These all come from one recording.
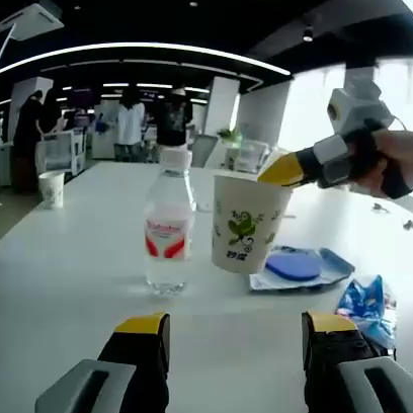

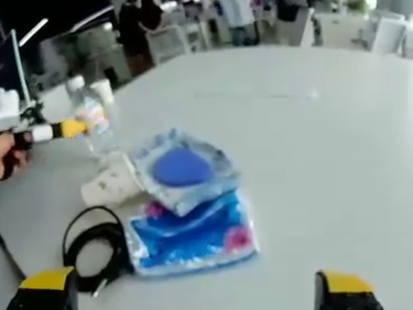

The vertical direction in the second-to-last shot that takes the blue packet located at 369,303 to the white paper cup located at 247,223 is up.
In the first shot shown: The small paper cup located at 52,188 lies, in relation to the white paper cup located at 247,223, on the left side of it in the image.
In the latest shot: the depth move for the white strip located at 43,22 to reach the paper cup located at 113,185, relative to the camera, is closer
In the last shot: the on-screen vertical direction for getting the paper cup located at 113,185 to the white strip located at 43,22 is up
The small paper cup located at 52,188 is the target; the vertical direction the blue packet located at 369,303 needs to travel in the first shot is up.
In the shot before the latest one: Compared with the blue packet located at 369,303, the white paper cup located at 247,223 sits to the left in the photo.
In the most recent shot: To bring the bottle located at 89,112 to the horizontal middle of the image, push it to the right.
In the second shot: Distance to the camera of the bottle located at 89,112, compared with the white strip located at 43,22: closer.
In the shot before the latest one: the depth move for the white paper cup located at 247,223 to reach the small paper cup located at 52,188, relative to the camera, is farther
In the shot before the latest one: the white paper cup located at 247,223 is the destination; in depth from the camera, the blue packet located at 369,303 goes closer
